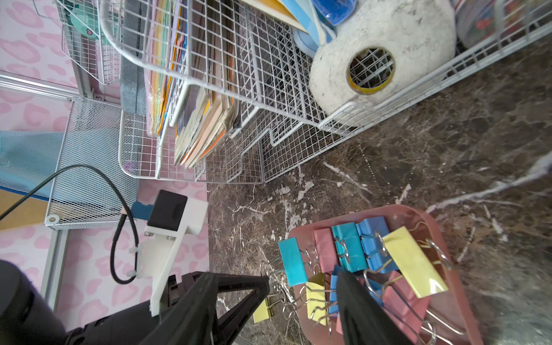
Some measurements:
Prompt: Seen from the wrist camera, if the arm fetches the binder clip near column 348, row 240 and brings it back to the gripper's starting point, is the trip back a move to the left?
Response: yes

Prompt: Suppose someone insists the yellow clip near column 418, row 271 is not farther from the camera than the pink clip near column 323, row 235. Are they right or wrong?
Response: right

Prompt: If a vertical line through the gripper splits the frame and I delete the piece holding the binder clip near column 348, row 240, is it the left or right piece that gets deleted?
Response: right

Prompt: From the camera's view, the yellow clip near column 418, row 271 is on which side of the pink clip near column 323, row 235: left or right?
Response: right

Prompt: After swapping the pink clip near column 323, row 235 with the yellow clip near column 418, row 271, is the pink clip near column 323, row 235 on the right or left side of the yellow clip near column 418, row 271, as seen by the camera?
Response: right

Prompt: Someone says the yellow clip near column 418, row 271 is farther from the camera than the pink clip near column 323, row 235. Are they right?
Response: no

